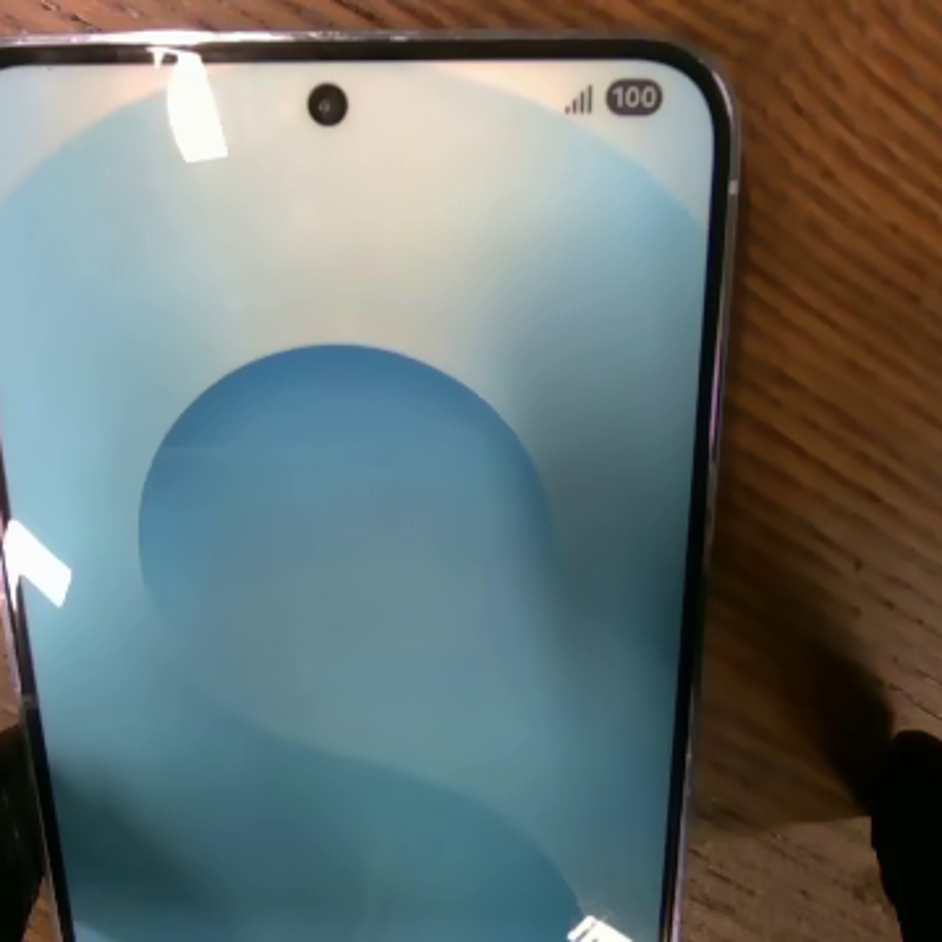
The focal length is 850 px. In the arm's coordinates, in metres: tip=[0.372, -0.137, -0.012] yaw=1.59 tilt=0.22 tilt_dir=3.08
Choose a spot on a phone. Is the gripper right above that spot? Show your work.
Phone: pixel (349, 524)
Going straight down, the gripper lands at: (472, 772)
Gap right in the image: about -0.011 m
Gap up in the image: about 0.031 m
Image right, in the arm's axes = (cos(yaw), sin(yaw)) = (cos(1.59), sin(1.59)) = (-0.019, 1.000)
Image up, in the arm's axes = (-sin(yaw), cos(yaw)) = (-1.000, -0.019)
Move = gap right * image right + gap up * image up = -0.011 * (-0.019, 1.000) + 0.031 * (-1.000, -0.019) = (-0.031, -0.012) m
Target = tip + move = (0.372, -0.137) + (-0.031, -0.012) = (0.341, -0.149) m
Distance to move = sqrt((-0.031)^2 + (-0.012)^2) = 0.033 m
Lined up (within 0.02 m)? 0.033 >= 0.02, so no
